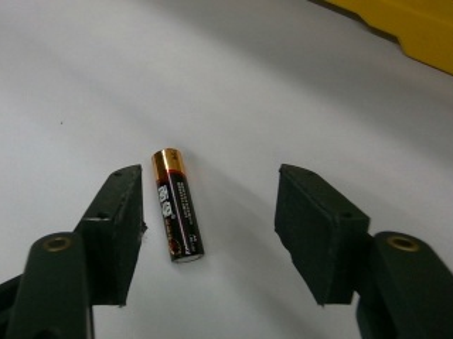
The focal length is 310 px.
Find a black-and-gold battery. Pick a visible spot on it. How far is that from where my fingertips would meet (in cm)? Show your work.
Where the fingertips would meet: at (208, 187), depth ≈ 11.2 cm
Black-and-gold battery: at (177, 205), depth ≈ 12.7 cm
Ahead = object depth - fingertip depth = 12.7 - 11.2 = 1.5 cm
Right of the fingertips ≈ -1.2 cm
Down from the fingertips ≈ 0.8 cm
Distance = sqrt(ahead^2 + right^2 + down^2) = sqrt(1.5^2 + (-1.2)^2 + 0.8^2) = 2.1 cm
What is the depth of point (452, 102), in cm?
14.8
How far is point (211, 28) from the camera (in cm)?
18.6
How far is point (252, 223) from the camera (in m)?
0.133
